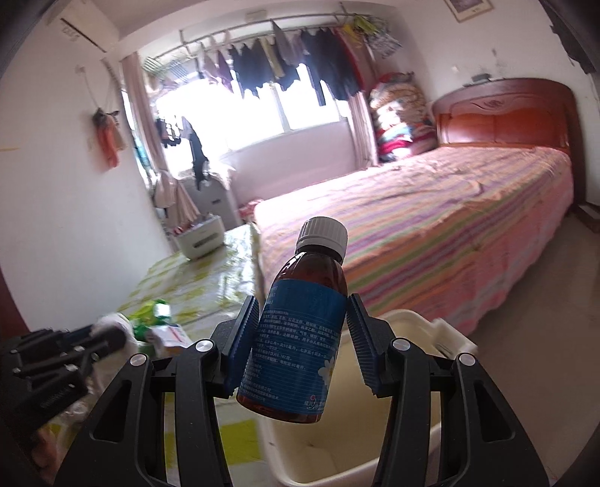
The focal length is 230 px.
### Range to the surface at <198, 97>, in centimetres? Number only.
220

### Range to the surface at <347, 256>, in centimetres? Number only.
46

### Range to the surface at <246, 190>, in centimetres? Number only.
272

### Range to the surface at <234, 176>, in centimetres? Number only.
258

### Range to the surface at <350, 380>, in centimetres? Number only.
27

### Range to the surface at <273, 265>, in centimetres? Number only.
59

